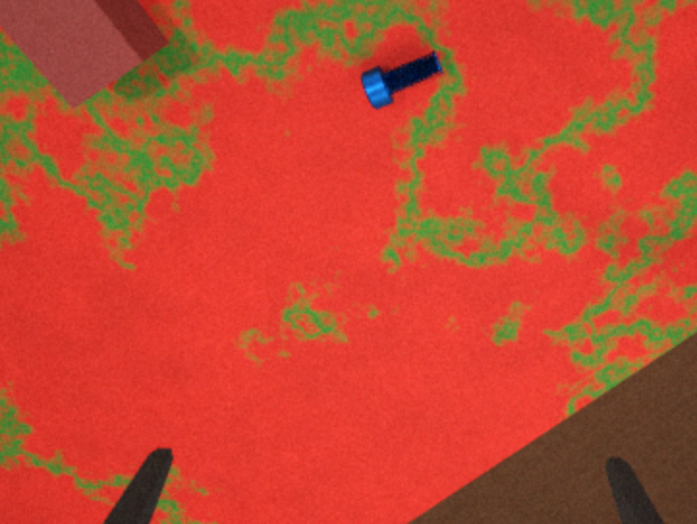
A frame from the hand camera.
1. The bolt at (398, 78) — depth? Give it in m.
0.369 m
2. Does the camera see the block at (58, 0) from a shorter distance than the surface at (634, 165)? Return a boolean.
true
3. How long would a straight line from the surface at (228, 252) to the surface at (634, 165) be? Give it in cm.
30.3 cm
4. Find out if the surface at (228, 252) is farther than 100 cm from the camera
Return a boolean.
false
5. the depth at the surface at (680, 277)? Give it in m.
0.448 m
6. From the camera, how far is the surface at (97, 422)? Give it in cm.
58.3 cm
